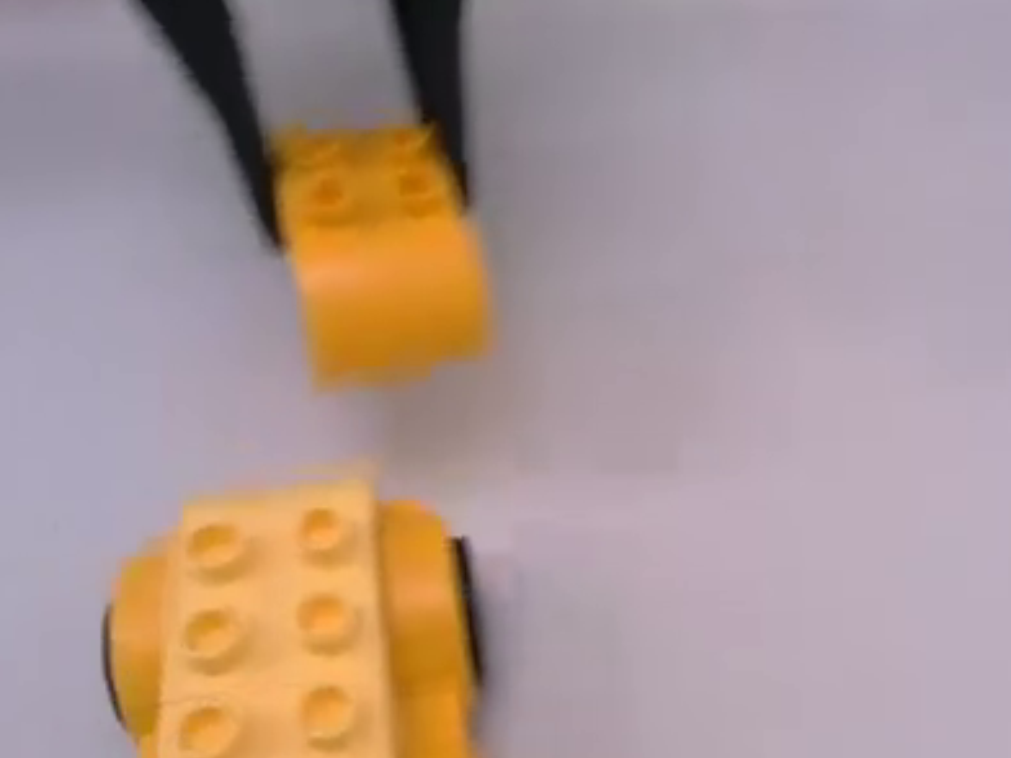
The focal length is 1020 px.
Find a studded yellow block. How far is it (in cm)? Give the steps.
Location: (375, 230)
Endpoints: (292, 266), (474, 230)
Apparent span = √((474 − 292)² + (266 − 230)²) = 186 px
Physical span ≈ 3.3 cm
Depth = focal length × physical span ÷ apparent span = 1020 × 3.3 ÷ 186 = 18.1 cm
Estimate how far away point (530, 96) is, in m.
0.318
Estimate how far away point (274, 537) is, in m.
0.161
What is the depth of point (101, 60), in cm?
32.2
